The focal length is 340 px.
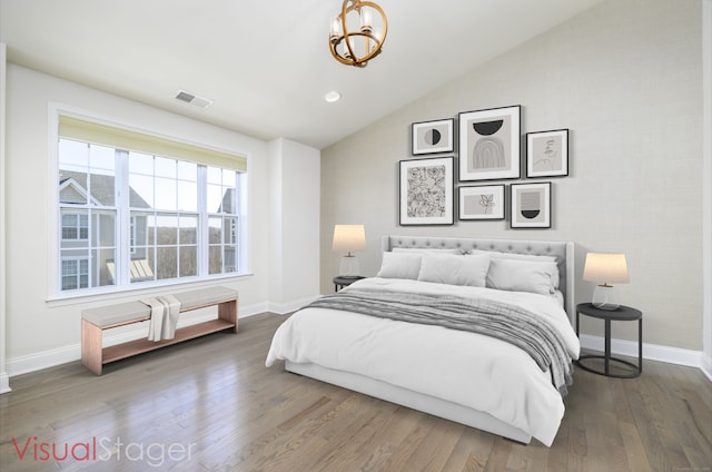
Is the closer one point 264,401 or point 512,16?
point 264,401

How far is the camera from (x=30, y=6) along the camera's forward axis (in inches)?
88.6

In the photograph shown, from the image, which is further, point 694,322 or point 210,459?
point 694,322

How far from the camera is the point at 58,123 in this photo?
2920 mm

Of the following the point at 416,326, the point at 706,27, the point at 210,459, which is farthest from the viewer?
the point at 706,27

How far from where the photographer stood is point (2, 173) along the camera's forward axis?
2479 mm

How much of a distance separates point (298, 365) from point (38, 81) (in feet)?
10.4

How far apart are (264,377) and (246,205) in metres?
2.57

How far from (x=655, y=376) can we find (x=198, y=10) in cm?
464

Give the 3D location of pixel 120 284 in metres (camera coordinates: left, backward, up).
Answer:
(2.38, -3.43, -0.49)

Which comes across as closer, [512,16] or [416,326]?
[416,326]

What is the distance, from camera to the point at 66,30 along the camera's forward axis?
8.05ft

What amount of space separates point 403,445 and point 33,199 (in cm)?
339

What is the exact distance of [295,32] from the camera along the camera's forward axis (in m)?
2.97

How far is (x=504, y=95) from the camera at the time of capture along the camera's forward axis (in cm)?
391

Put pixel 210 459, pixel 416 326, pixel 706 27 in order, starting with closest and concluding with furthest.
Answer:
pixel 210 459 → pixel 416 326 → pixel 706 27

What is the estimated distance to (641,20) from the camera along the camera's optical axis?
10.6 ft

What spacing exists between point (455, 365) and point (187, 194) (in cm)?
356

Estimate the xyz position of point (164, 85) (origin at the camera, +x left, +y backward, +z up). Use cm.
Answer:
(181, -320, 142)

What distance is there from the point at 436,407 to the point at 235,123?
3.76m

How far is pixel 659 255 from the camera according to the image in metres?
3.17

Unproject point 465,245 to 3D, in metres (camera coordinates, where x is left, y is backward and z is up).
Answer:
(-1.33, -4.11, -0.11)

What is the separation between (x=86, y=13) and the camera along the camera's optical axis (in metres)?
2.37
